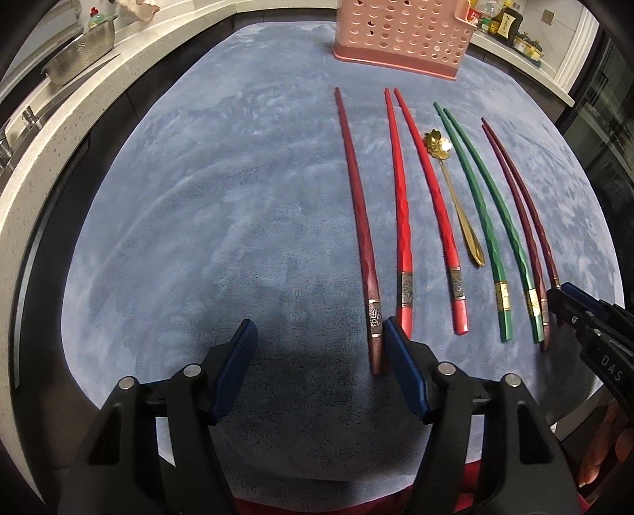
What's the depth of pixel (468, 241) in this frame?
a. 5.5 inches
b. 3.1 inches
a
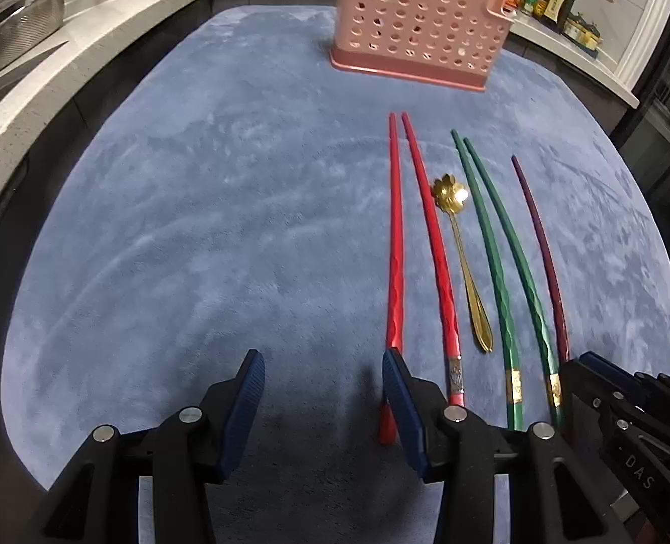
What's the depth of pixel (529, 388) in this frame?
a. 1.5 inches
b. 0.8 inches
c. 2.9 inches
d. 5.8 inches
d
